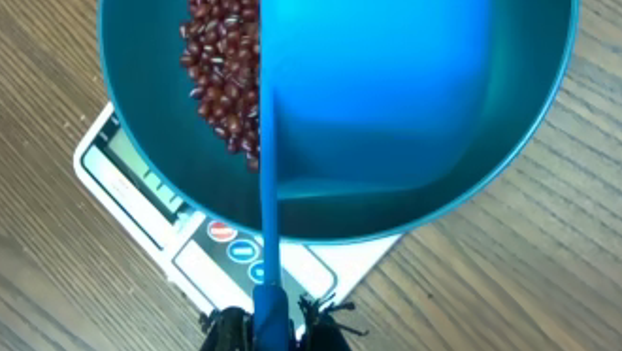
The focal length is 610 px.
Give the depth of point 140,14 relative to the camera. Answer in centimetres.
Roughly 24.1 centimetres.
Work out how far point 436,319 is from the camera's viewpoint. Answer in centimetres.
Roughly 29.5 centimetres.
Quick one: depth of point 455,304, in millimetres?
Roughly 294 millimetres.
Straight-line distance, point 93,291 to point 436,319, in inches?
Roughly 7.1 inches.
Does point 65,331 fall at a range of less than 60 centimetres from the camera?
Yep.
